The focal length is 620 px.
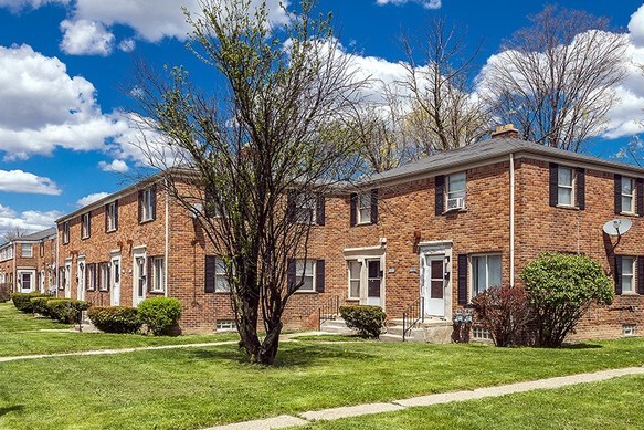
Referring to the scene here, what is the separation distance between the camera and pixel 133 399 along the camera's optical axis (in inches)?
356

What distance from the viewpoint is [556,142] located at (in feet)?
120

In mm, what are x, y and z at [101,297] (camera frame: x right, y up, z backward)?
(-10552, -3957, -29451)

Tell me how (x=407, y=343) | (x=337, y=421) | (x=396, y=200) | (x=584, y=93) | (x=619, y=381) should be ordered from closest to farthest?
1. (x=337, y=421)
2. (x=619, y=381)
3. (x=407, y=343)
4. (x=396, y=200)
5. (x=584, y=93)

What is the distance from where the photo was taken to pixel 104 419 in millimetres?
7743

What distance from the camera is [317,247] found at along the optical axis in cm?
2463

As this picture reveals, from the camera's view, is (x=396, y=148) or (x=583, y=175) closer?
(x=583, y=175)

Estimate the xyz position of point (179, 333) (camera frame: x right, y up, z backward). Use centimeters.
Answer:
(-485, -402, -2101)

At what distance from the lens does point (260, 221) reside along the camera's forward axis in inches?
474

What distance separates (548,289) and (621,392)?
24.7 feet

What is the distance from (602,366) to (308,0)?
9143 millimetres

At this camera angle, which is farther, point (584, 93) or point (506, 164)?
point (584, 93)

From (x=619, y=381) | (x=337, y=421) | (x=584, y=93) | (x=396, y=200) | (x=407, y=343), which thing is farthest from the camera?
(x=584, y=93)

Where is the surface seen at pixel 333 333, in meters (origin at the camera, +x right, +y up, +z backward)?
(0.39, -4.22, -22.07)

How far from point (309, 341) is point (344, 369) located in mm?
6901

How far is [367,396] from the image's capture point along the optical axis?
9.12 metres

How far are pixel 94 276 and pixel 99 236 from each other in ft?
7.21

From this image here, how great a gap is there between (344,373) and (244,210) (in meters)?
3.63

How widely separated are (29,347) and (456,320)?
483 inches

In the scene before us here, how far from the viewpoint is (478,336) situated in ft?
61.8

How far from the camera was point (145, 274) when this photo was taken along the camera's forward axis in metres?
23.7

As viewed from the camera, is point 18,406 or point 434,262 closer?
point 18,406

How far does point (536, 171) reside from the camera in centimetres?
1828
